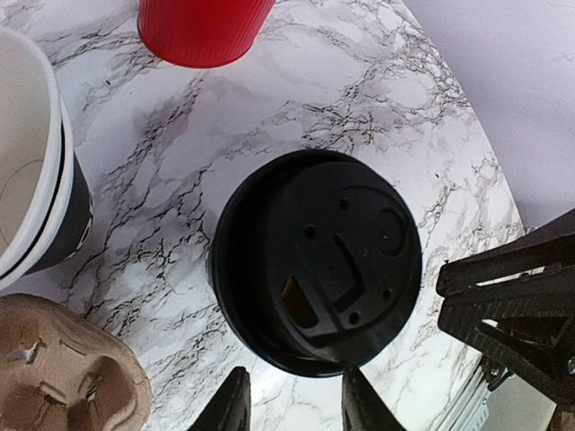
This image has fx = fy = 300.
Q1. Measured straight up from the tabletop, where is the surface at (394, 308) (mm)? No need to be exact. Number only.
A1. 122

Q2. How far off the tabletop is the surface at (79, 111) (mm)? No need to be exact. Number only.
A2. 0

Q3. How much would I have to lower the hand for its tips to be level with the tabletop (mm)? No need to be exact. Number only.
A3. 115

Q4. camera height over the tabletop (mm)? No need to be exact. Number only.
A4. 204

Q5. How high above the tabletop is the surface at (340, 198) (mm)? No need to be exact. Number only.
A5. 121

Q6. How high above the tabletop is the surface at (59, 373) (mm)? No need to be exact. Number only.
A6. 0

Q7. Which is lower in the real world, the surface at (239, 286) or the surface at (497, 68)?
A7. surface at (497, 68)

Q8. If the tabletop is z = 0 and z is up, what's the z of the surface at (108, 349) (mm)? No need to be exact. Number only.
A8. 46

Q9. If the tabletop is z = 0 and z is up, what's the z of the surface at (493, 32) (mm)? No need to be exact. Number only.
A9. 78

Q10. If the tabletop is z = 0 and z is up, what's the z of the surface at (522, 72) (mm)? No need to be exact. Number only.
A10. 89

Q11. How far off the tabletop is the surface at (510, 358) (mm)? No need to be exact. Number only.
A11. 154

